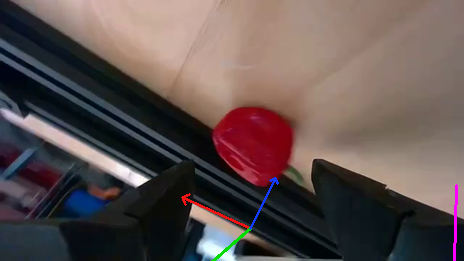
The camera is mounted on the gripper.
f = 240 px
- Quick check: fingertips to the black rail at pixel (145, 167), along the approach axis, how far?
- About 1.7 inches
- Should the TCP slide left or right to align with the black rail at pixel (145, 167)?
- Left
